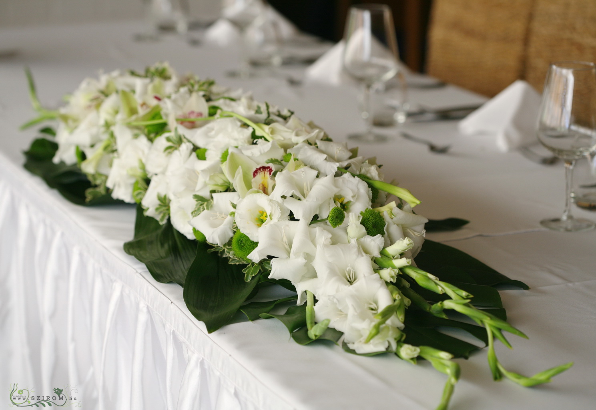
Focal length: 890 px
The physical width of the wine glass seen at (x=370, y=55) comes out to 7.4 centimeters.
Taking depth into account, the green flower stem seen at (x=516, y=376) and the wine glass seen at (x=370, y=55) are 62.6 centimeters apart.
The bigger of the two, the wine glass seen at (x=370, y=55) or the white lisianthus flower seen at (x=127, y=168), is the wine glass.
